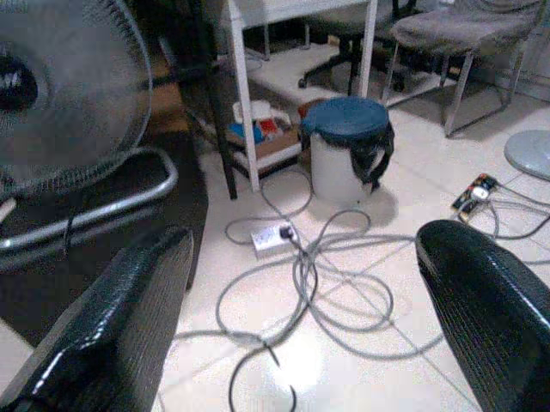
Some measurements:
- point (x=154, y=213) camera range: 78.9cm
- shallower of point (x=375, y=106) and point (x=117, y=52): Point (x=117, y=52)
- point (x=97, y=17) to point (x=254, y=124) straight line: 70.3cm
